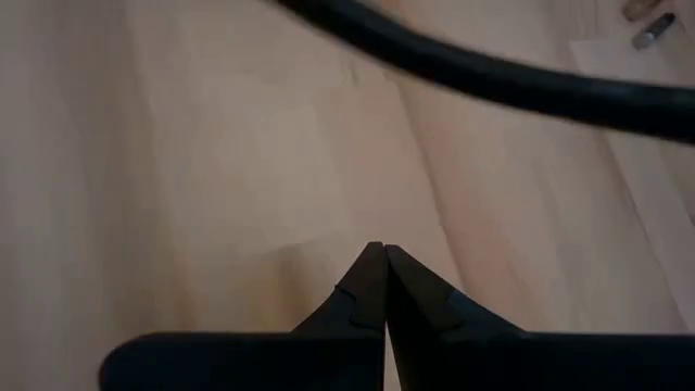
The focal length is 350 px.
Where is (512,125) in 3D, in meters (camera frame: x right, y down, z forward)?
(0.092, -0.042, 0.199)

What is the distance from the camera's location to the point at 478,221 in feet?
0.58

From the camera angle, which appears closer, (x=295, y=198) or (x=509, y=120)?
(x=295, y=198)

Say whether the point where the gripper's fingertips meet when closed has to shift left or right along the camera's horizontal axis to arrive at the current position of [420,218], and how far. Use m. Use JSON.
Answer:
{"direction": "right", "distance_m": 0.023}

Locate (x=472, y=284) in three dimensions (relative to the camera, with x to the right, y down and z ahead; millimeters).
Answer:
(59, 40, 168)

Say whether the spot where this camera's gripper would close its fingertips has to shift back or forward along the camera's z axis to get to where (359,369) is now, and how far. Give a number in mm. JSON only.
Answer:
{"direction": "back", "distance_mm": 75}

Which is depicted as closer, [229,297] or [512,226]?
[229,297]

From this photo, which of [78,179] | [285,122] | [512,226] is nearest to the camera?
[78,179]

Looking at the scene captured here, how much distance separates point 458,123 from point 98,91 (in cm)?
16.4

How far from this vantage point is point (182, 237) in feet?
0.43

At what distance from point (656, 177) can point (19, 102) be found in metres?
0.34

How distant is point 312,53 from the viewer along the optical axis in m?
0.17

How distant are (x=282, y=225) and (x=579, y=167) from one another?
0.18 meters

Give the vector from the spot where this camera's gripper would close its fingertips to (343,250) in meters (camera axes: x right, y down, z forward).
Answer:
(-0.013, 0.003, 0.042)

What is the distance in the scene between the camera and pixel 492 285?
17.1cm

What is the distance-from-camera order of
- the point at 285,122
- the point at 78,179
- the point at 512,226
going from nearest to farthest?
the point at 78,179 < the point at 285,122 < the point at 512,226

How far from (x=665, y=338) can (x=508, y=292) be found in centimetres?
14.9

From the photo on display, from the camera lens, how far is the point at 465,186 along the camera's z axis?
179mm

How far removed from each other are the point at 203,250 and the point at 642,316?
23.7cm

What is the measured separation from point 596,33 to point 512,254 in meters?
0.18

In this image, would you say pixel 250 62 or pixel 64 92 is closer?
pixel 64 92

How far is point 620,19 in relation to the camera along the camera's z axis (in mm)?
259

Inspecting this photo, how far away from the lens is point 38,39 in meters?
0.13

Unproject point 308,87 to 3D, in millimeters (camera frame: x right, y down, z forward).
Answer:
(-19, -52, 163)

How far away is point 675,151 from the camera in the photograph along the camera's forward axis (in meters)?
0.24

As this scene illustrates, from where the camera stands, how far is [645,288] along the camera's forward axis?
20.5cm

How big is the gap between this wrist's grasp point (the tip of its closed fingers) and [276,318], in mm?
54
